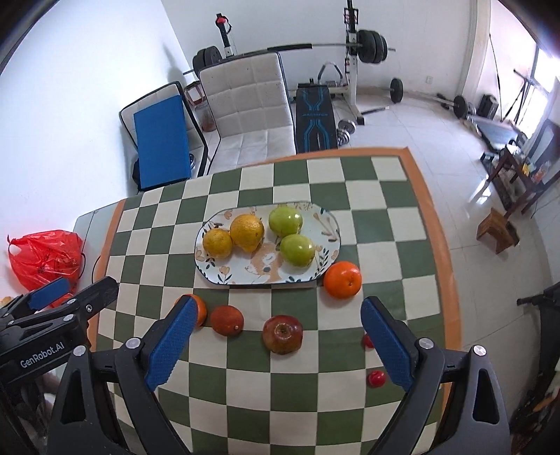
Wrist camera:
Please report the distance between the lens and point [419, 119].
Answer:
152.4 centimetres
Which is nearer to us in this shot, point [254, 395] or point [198, 162]?
Answer:
point [254, 395]
Could you figure out which of point [419, 125] and point [127, 328] is farther away?
Answer:
point [419, 125]
How far into the scene is point [254, 334], counting from the camera?
Answer:
34.4 centimetres
Estimate how far point [419, 125] lies from point [365, 250] in the physical scene.
Answer:
191.9 centimetres
Compute the depth of point [365, 250] in camera coordinates.
Answer:
37.5 centimetres
Compute the norm of the vector from point [198, 162] to point [254, 395].
Answer:
104.5 centimetres
